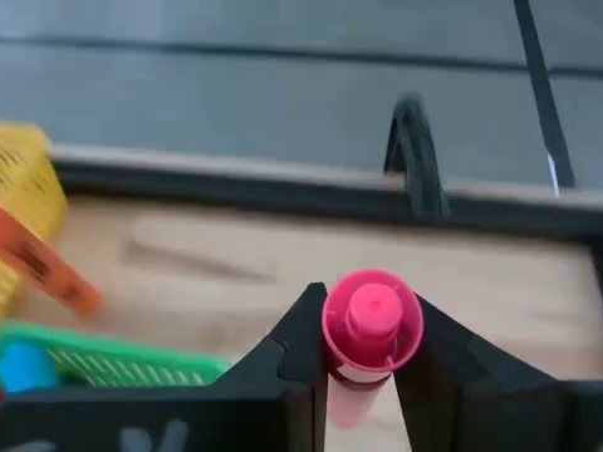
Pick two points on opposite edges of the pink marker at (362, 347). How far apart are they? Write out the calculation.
True span ≈ 1.7 cm
Edges: (331, 350), (419, 344)
Span in pixels = √((419 - 331)² + (350 - 344)²) = 88 px
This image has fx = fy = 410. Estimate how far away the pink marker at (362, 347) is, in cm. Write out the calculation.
Depth = focal length × true span / span in pixels = 410 × 1.7 / 88 = 7.9 cm
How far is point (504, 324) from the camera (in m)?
0.230
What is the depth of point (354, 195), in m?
0.265
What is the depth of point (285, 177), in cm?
27.2
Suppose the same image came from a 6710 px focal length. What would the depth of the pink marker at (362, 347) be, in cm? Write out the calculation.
Depth = focal length × true span / span in pixels = 6710 × 1.7 / 88 = 129.6 cm
